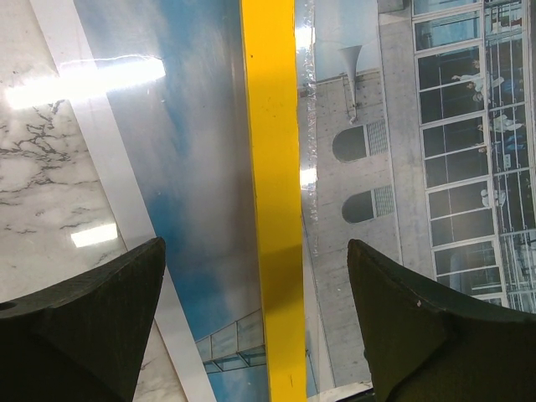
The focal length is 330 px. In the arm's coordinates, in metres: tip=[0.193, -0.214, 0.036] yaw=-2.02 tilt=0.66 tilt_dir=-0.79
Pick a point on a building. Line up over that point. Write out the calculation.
Building: pixel (429, 180)
Where the gripper would land: (255, 245)
Offset right in the picture ≈ 0.105 m
Offset up in the picture ≈ 0.023 m
Picture right, in the arm's axes = (cos(yaw), sin(yaw)) = (cos(-2.02), sin(-2.02)) = (-0.434, -0.901)
Picture up, in the arm's axes = (-sin(yaw), cos(yaw)) = (0.901, -0.434)
Move = offset right × picture right + offset up × picture up = 0.105 × (-0.434, -0.901) + 0.023 × (0.901, -0.434) = (-0.025, -0.105) m
Target = tip + move = (0.193, -0.214) + (-0.025, -0.105) = (0.168, -0.319) m
Length of the move = √((-0.025)² + (-0.105)²) = 0.108 m
Lined up before the move (within 0.02 m)? 0.108 ≥ 0.02, so no
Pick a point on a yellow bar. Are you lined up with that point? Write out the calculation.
Yellow bar: pixel (266, 20)
Where the gripper would land: (255, 245)
Offset right in the picture ≈ 0.005 m
Offset up in the picture ≈ 0.093 m
Picture right, in the arm's axes = (cos(yaw), sin(yaw)) = (cos(-2.02), sin(-2.02)) = (-0.434, -0.901)
Picture up, in the arm's axes = (-sin(yaw), cos(yaw)) = (0.901, -0.434)
Move = offset right × picture right + offset up × picture up = 0.005 × (-0.434, -0.901) + 0.093 × (0.901, -0.434) = (0.082, -0.045) m
Target = tip + move = (0.193, -0.214) + (0.082, -0.045) = (0.275, -0.259) m
Length of the move = √(0.082² + (-0.045)²) = 0.094 m
Lined up (within 0.02 m)? 0.094 ≥ 0.02, so no
